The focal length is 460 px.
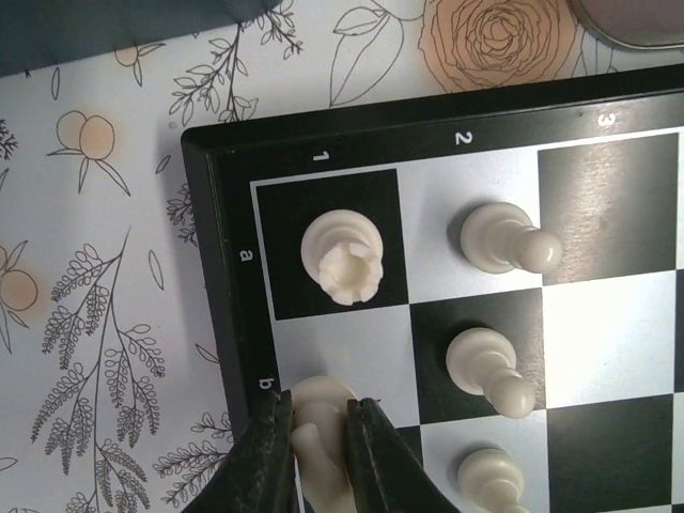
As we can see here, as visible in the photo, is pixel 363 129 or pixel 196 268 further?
pixel 196 268

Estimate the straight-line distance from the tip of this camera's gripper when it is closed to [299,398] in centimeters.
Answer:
0.6

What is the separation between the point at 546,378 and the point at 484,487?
0.099 ft

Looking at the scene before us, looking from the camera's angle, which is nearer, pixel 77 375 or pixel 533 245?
pixel 533 245

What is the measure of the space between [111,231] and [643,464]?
151 millimetres

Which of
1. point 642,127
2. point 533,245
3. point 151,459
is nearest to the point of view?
point 533,245

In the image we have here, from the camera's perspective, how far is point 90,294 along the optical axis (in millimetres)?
121

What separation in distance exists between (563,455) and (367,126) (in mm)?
96

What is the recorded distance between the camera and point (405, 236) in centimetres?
10.7

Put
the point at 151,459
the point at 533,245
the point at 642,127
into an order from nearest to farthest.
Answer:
the point at 533,245, the point at 642,127, the point at 151,459

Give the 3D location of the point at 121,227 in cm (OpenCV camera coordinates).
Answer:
(-5.8, -0.8, 11.8)

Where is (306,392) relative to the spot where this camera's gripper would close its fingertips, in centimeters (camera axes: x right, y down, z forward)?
(-0.3, -0.5, 0.3)

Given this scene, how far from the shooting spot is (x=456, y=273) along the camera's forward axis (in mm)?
110

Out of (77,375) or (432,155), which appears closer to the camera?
(432,155)

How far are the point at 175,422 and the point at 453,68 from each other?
0.400 feet

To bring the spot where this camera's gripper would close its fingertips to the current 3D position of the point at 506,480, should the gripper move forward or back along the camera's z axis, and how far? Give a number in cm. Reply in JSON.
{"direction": "forward", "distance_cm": 1.9}

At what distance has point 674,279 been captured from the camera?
0.374 ft

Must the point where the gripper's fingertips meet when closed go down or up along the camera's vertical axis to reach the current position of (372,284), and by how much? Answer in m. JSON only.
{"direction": "up", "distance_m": 0.029}

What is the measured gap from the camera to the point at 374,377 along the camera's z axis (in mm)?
113

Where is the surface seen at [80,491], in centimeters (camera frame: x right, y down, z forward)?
(-7.9, 7.0, 13.3)

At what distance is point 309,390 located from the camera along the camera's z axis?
0.099 m

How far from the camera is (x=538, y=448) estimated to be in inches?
4.74

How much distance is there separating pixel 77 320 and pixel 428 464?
0.101 metres

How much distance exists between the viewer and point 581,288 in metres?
0.113

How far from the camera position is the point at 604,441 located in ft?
0.398

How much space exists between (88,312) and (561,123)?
0.128m

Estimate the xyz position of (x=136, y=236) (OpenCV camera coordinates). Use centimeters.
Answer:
(-5.5, -0.5, 11.9)
